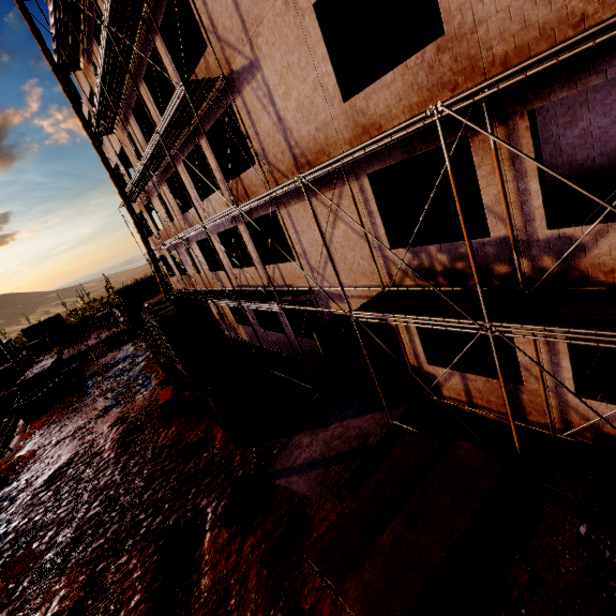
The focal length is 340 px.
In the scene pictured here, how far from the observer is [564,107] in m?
11.6

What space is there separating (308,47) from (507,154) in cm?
576

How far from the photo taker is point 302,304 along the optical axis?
18299 millimetres

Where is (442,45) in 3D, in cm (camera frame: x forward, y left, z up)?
(642, -254, 495)

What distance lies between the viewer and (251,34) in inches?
393

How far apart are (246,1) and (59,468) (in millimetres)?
21424

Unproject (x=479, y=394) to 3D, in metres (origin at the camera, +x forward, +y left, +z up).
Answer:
(9.99, -5.01, -2.54)

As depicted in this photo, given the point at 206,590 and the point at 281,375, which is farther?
the point at 281,375

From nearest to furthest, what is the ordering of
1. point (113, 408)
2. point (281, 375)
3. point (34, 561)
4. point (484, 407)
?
point (484, 407)
point (34, 561)
point (281, 375)
point (113, 408)

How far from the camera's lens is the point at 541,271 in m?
7.03

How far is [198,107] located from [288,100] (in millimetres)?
5177

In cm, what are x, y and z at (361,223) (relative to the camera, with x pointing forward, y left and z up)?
(990, -155, 245)

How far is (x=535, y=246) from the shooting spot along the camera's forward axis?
6897mm

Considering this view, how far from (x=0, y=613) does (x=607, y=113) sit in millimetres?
24573

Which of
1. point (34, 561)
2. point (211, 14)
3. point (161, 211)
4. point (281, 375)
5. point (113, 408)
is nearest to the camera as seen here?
point (211, 14)

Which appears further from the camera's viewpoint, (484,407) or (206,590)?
(484,407)

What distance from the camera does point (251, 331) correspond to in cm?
2268

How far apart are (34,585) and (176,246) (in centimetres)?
2055

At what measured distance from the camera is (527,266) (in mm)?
7192

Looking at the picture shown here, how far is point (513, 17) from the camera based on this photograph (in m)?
5.48

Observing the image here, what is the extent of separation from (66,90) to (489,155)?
23.6 metres

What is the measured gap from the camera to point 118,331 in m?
50.7

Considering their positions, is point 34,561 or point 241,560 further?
point 34,561
